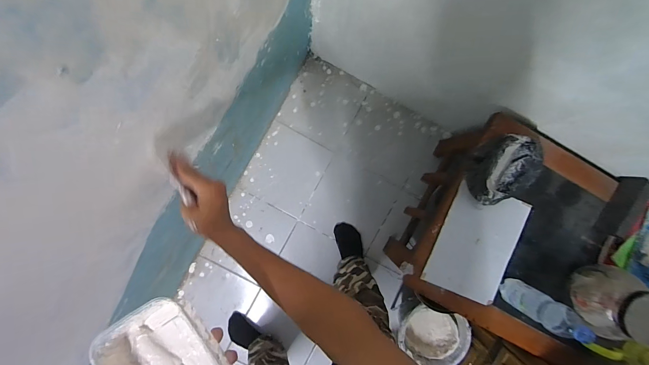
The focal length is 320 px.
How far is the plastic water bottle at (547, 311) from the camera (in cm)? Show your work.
Edges: (499, 286), (595, 339)
Physical size ≈ 25.9 cm
Size in the image = √((595 - 499)² + (339 - 286)²) = 110 px
Depth = focal length · physical size / size in the image = 320 · 25.9 / 110 = 75.3 cm
